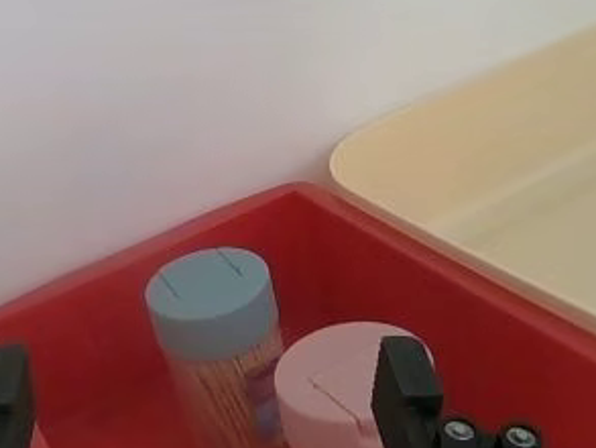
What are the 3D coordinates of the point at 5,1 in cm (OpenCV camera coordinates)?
(-12.7, -9.7, 33.9)

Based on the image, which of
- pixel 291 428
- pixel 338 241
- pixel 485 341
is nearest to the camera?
pixel 291 428

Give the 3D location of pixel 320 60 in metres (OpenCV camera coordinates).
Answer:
(0.010, -0.083, 0.423)

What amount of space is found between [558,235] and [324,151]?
0.465ft

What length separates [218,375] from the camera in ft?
1.024

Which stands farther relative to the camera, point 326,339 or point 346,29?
point 346,29

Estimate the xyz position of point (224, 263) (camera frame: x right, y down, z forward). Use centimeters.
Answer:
(-3.1, 1.6, 33.0)

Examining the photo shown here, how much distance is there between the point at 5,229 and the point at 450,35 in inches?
10.26

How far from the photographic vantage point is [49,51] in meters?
0.357

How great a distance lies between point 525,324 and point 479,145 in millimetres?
210

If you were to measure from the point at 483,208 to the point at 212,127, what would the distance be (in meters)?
0.185

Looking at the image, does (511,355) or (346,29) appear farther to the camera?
(346,29)

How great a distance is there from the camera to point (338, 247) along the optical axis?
39.4 centimetres

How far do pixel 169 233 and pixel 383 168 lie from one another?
128mm

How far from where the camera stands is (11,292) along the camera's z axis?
378 millimetres

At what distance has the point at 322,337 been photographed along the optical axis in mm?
277

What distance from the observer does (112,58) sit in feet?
1.221

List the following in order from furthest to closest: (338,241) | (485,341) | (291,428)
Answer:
(338,241), (485,341), (291,428)

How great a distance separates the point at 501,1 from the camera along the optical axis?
0.472 m

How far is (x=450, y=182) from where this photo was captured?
490 millimetres

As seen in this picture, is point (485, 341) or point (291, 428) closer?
point (291, 428)

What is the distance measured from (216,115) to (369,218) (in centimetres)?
9.3

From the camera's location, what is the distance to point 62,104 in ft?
1.204
